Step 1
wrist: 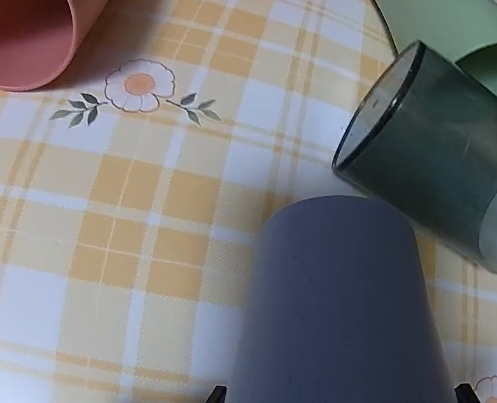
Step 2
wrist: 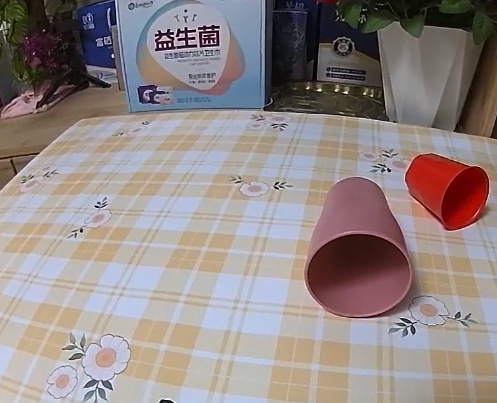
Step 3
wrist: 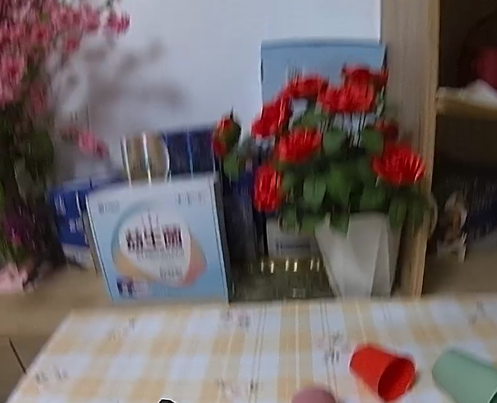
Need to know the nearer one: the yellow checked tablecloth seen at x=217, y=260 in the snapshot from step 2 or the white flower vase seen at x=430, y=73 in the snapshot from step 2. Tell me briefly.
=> The closer one is the yellow checked tablecloth.
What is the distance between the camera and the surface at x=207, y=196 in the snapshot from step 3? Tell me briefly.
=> The surface at x=207, y=196 in the snapshot from step 3 sits about 28.6 inches away.
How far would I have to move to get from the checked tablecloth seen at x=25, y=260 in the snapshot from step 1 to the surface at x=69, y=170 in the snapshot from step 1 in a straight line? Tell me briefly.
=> Approximately 1.5 inches.
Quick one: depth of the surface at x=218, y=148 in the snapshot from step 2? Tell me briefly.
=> I'd estimate 19.6 inches.
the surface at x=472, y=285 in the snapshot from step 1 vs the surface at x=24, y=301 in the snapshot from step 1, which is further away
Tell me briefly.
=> The surface at x=472, y=285 in the snapshot from step 1, it's more distant.
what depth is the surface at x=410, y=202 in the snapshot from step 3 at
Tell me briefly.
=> The camera is 22.2 inches from the surface at x=410, y=202 in the snapshot from step 3.
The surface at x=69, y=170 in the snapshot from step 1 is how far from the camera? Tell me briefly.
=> 5.6 inches from the camera.
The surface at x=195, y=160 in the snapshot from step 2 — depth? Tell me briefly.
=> Around 18.9 inches.
